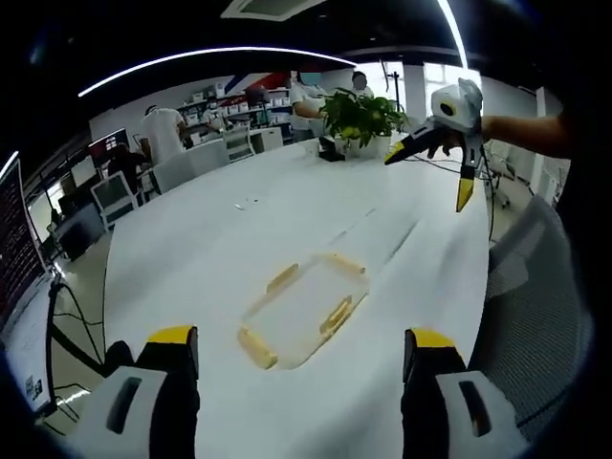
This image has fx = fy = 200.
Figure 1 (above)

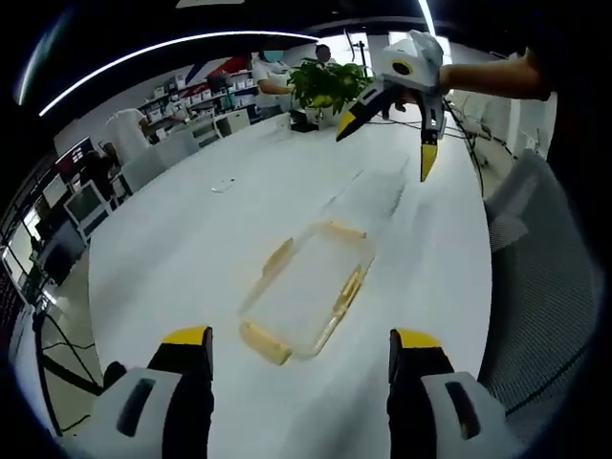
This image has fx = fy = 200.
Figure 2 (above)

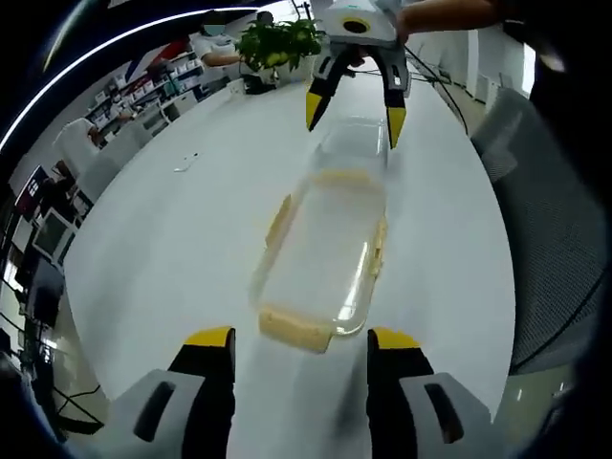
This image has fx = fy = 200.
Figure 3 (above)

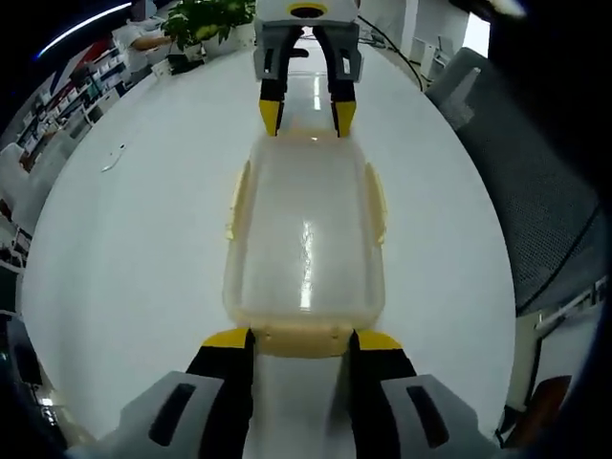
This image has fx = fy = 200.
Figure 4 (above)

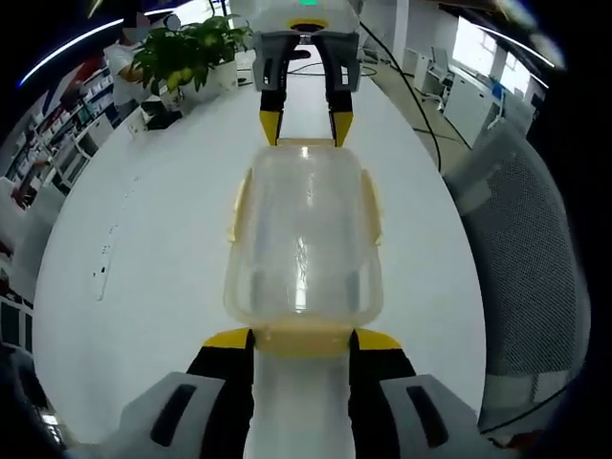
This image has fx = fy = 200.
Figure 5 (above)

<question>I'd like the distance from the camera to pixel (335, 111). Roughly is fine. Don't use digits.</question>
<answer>one hundred sixty-eight millimetres</answer>
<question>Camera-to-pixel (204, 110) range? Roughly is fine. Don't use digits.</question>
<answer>four hundred forty millimetres</answer>
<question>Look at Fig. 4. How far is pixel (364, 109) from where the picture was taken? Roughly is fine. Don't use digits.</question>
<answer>two hundred thirty-one millimetres</answer>
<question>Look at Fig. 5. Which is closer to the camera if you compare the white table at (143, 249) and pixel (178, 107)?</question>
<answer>the white table at (143, 249)</answer>
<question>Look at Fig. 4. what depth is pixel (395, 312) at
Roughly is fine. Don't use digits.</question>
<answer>one hundred twenty-five millimetres</answer>
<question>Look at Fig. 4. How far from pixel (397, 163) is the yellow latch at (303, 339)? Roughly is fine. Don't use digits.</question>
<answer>one hundred eighty-five millimetres</answer>
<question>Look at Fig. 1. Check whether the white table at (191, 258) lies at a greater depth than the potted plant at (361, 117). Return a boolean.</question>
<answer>false</answer>
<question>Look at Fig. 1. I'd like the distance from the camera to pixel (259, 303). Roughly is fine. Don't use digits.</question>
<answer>two hundred seventy-eight millimetres</answer>
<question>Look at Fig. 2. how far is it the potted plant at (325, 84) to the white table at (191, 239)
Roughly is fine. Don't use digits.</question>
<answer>seven hundred thirty-eight millimetres</answer>
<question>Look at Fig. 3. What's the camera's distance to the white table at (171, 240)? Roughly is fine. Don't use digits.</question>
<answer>two hundred fifty millimetres</answer>
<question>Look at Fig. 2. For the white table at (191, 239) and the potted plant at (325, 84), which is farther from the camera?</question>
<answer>the potted plant</answer>
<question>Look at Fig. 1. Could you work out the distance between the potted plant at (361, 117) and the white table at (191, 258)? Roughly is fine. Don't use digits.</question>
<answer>seven hundred eighty-eight millimetres</answer>
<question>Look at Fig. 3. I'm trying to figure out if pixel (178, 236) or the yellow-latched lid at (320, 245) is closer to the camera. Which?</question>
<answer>the yellow-latched lid at (320, 245)</answer>
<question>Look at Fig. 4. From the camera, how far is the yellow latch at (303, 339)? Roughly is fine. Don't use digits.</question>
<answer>one hundred seven millimetres</answer>
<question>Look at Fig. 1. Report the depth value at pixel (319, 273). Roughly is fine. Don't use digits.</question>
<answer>three hundred sixteen millimetres</answer>
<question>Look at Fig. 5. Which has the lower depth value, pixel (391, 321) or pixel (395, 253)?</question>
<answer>pixel (391, 321)</answer>
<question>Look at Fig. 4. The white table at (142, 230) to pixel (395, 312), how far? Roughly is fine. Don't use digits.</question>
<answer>two hundred thirty-seven millimetres</answer>
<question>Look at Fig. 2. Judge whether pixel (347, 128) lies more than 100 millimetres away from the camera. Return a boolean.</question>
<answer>true</answer>
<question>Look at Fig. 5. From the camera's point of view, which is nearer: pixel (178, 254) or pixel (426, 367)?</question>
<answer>pixel (426, 367)</answer>
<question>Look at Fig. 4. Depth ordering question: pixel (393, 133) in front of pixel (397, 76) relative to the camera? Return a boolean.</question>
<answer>true</answer>
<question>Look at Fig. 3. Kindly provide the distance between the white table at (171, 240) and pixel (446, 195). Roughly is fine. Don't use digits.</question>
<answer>three hundred eighty-two millimetres</answer>
